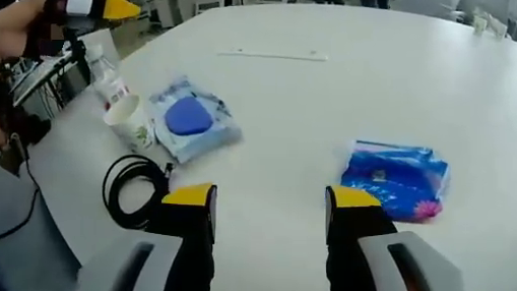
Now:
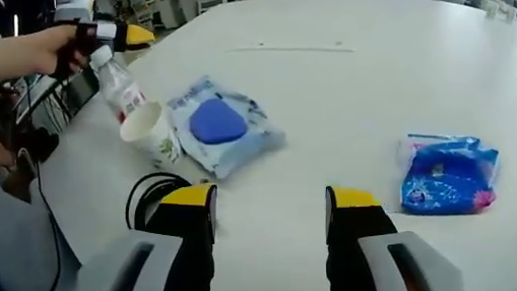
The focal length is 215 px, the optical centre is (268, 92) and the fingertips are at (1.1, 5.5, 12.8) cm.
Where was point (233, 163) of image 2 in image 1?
[194, 151]
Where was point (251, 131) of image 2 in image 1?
[214, 127]
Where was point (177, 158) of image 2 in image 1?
[150, 144]
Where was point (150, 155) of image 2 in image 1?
[129, 140]
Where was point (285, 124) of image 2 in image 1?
[248, 123]
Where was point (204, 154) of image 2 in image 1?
[173, 142]
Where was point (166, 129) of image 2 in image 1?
[142, 118]
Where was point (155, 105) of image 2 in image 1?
[136, 97]
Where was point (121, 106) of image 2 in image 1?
[107, 97]
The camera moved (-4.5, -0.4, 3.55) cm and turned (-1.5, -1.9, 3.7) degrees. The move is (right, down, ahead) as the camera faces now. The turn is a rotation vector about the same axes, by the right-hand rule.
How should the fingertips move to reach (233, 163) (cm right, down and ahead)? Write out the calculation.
Same point in image 1: (194, 151)
Lens distortion: too large to triangulate
Depth ~ 25.4 cm
Right of the camera ~ -4.4 cm
Down from the camera ~ 8.8 cm
From the fingertips = (right, down, depth) - fingertips = (-4.4, 8.8, 25.4) - (1.1, 5.5, 12.8) = (-5.5, 3.3, 12.6) cm
Between the fingers? no
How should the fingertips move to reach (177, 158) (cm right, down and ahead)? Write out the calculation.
Same point in image 1: (150, 144)
Lens distortion: too large to triangulate
Depth ~ 27.1 cm
Right of the camera ~ -12.8 cm
Down from the camera ~ 9.2 cm
From the fingertips = (right, down, depth) - fingertips = (-12.8, 9.2, 27.1) - (1.1, 5.5, 12.8) = (-13.9, 3.7, 14.3) cm
Between the fingers? no
